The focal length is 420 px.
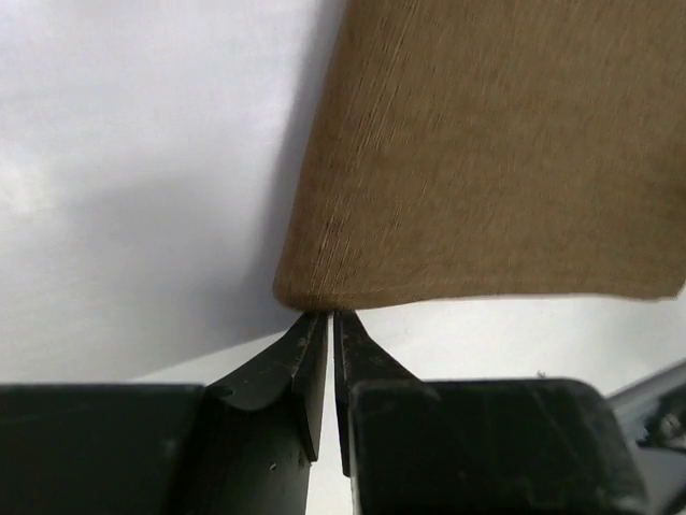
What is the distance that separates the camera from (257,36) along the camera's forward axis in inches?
3.79

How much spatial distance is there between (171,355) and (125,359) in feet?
0.044

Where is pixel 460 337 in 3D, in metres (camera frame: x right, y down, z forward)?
(0.054, 0.037, 0.193)

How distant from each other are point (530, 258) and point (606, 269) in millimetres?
60

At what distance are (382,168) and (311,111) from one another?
0.029 metres

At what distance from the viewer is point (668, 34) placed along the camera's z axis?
0.144m

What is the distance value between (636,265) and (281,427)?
0.234 m

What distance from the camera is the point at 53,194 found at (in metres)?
0.097

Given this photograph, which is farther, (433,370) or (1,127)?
(433,370)

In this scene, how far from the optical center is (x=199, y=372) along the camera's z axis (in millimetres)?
143

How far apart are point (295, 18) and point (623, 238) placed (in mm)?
184

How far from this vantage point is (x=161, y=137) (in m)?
0.099

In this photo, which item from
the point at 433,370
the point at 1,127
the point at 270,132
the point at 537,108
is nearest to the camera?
the point at 1,127

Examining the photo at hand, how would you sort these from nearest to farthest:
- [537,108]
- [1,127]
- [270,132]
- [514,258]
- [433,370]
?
1. [1,127]
2. [270,132]
3. [537,108]
4. [514,258]
5. [433,370]

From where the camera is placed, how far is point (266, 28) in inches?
3.78

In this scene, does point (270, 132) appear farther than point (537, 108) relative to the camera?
No

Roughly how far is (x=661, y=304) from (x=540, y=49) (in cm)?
21.8

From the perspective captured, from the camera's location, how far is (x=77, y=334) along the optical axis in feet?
0.387

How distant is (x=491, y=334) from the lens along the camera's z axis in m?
0.203

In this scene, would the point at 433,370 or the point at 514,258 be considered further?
the point at 433,370

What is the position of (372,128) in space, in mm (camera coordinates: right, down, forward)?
(8, -36, 119)

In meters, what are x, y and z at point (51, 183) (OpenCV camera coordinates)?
(-0.066, -0.017, 0.095)

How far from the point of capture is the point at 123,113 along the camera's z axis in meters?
0.094
